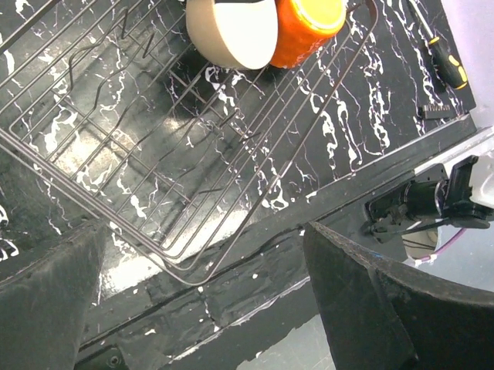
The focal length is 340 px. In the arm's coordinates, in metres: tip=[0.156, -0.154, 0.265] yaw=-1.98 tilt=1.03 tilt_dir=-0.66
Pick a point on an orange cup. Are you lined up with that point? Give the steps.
Orange cup: pixel (311, 18)
Spot straight below the gripper: (121, 223)
Offset right in the image ≈ 0.182 m
Offset up in the image ≈ 0.227 m
Image right, in the arm's axes = (cos(yaw), sin(yaw)) = (cos(-1.98), sin(-1.98)) = (-0.398, -0.917)
Image up, in the arm's axes = (-sin(yaw), cos(yaw)) = (0.917, -0.398)
Move = offset right × image right + offset up × image up = 0.182 × (-0.398, -0.917) + 0.227 × (0.917, -0.398) = (0.136, -0.257) m
Target = tip + move = (0.156, -0.154) + (0.136, -0.257) = (0.292, -0.411) m
Distance to move = √(0.136² + (-0.257)²) = 0.291 m
Lined up (within 0.02 m)? 0.291 ≥ 0.02, so no
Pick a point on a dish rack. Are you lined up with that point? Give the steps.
Dish rack: pixel (147, 129)
Spot straight below the gripper: (121, 223)
Offset right in the image ≈ 0.028 m
Offset up in the image ≈ 0.114 m
Image right, in the arm's axes = (cos(yaw), sin(yaw)) = (cos(-1.98), sin(-1.98)) = (-0.398, -0.917)
Image up, in the arm's axes = (-sin(yaw), cos(yaw)) = (0.917, -0.398)
Move = offset right × image right + offset up × image up = 0.028 × (-0.398, -0.917) + 0.114 × (0.917, -0.398) = (0.093, -0.071) m
Target = tip + move = (0.156, -0.154) + (0.093, -0.071) = (0.249, -0.225) m
Distance to move = √(0.093² + (-0.071)²) = 0.117 m
Lined up (within 0.02 m)? 0.117 ≥ 0.02, so no
